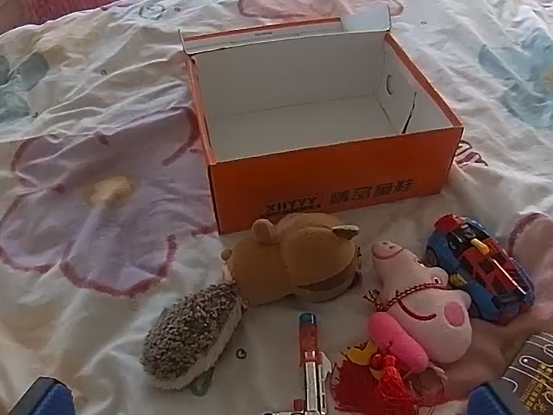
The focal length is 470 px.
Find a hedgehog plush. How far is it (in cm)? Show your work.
Position in the image: (190, 341)
Edges: (162, 389), (216, 283)
Apparent size = √((216 − 162)² + (389 − 283)²) = 119 px
Actual size ≈ 8.6 cm
Distance = focal length × actual size ÷ apparent size = 470 × 8.6 ÷ 119 = 34.0 cm
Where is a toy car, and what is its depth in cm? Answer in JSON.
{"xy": [482, 268], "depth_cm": 34.9}
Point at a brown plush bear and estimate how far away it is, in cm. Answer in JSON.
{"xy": [294, 257], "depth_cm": 34.2}
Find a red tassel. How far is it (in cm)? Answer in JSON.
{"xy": [379, 395], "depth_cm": 30.0}
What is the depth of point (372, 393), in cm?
30.3
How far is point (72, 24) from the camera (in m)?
0.681
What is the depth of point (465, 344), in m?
0.317
